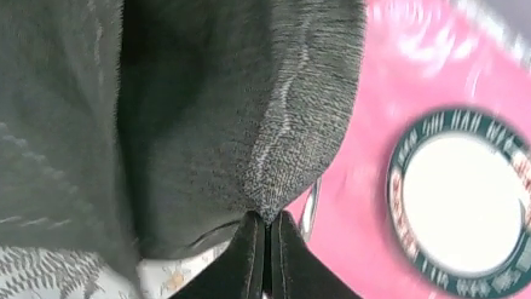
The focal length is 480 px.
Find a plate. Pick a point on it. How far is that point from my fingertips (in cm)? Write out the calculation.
Where the fingertips would meet: pixel (269, 221), depth ≈ 14.9 cm
Plate: pixel (468, 185), depth ≈ 49.8 cm
Ahead = object depth − fingertip depth = 49.8 − 14.9 = 34.9 cm
Right of the fingertips ≈ 20.6 cm
Down from the fingertips ≈ 0.8 cm
Distance = √(ahead² + right² + down²) = √(34.9² + 20.6² + 0.8²) = 40.5 cm
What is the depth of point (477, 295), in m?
0.459
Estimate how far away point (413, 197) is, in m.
0.476
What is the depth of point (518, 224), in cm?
50.4
